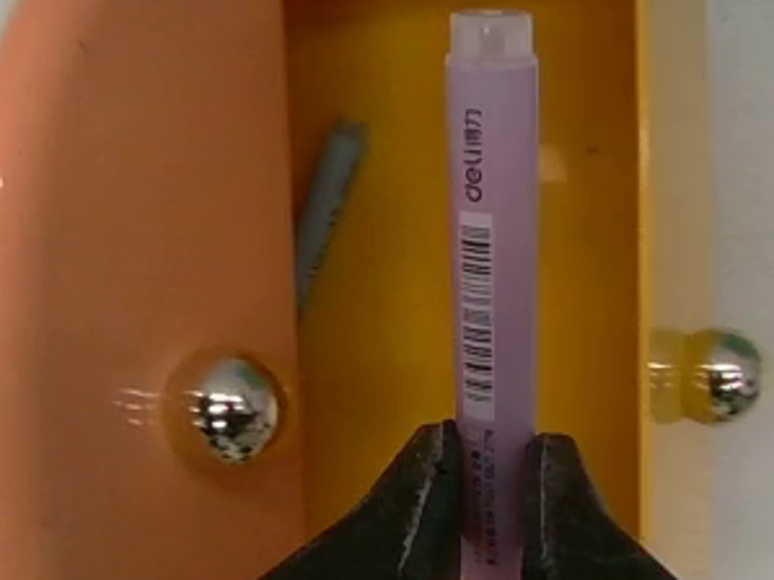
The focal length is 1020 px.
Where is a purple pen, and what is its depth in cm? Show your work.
Position in the image: (493, 229)
Opposite edges: (456, 401), (537, 401)
Span in pixels = 537 - 456 = 81 px
Actual span: about 1.1 cm
Depth = focal length * actual span / span in pixels = 1020 * 1.1 / 81 = 13.9 cm
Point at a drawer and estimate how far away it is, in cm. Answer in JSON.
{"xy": [596, 47], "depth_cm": 26.6}
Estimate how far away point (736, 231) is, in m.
0.361
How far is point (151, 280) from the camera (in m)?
0.179
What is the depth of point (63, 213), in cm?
16.3
